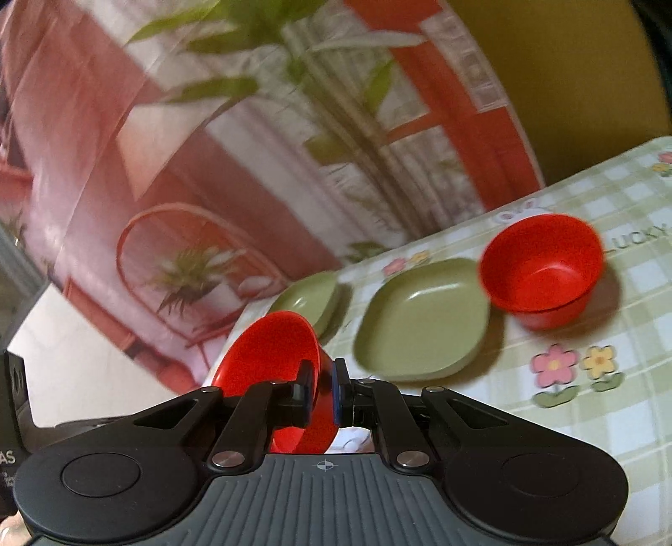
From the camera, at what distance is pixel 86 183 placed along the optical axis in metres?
0.51

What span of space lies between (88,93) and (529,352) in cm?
75.2

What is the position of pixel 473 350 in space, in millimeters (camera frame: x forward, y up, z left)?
(229, -46, -123)

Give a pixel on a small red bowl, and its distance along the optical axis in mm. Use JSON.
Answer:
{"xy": [542, 269], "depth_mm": 247}

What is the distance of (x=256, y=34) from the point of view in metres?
0.31

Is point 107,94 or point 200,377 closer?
point 107,94

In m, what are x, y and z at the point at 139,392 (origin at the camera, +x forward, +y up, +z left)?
(1.053, -0.392, 0.721)

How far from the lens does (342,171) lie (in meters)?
0.46

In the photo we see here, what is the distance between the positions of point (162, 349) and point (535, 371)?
0.95m

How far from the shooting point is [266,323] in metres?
0.20

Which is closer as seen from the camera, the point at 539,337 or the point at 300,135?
the point at 539,337

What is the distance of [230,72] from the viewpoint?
356mm

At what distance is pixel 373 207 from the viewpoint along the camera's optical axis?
494 millimetres

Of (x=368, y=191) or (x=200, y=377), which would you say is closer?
(x=368, y=191)

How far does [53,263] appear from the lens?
2.283ft

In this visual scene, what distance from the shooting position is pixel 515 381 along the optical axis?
209 millimetres

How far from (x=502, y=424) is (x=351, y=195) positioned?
462 mm

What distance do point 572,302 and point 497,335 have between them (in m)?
0.09
